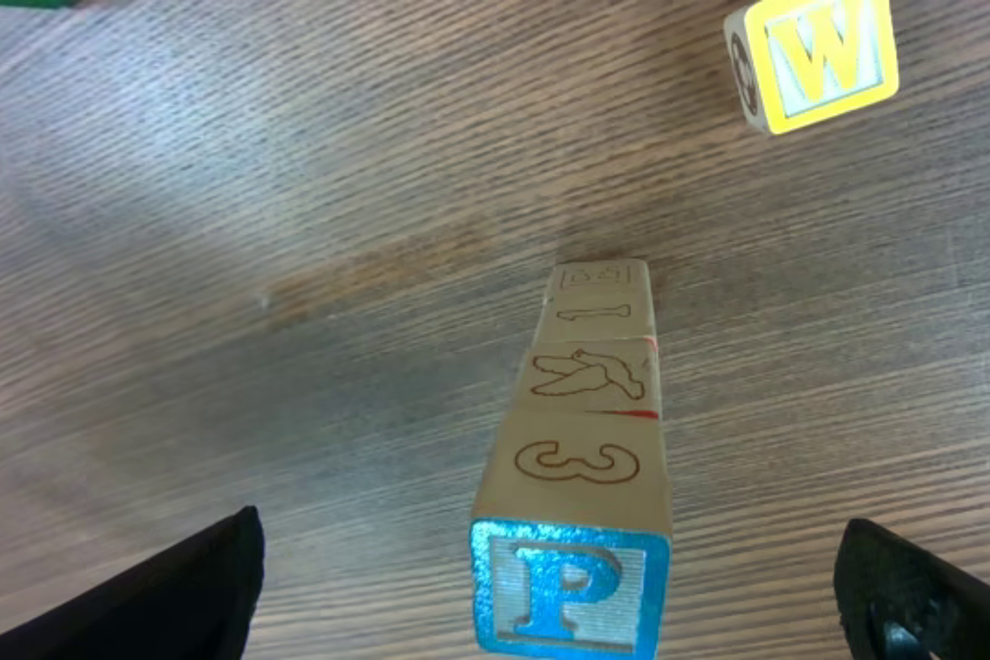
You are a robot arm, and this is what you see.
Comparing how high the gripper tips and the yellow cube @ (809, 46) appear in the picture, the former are lower.
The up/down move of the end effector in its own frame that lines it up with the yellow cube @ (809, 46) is 7 cm up.
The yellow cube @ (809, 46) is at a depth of 14 cm.
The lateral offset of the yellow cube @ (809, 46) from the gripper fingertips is 6 cm to the right.
